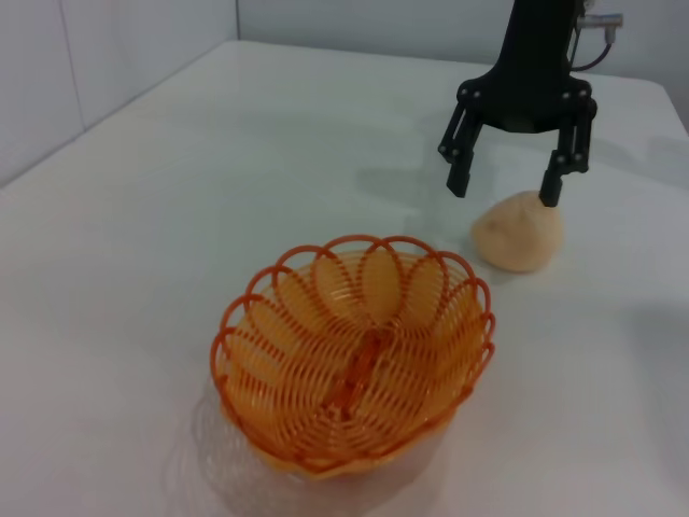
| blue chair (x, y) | Not in view. |
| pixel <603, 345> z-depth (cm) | 40.0 |
